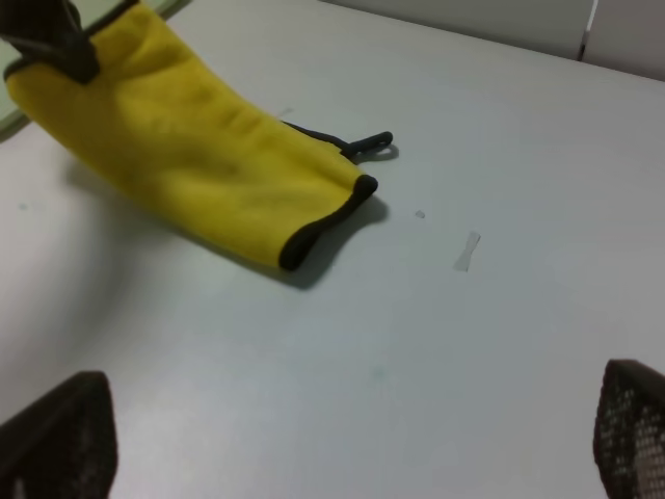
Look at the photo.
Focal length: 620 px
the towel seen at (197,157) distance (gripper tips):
0.405 metres.
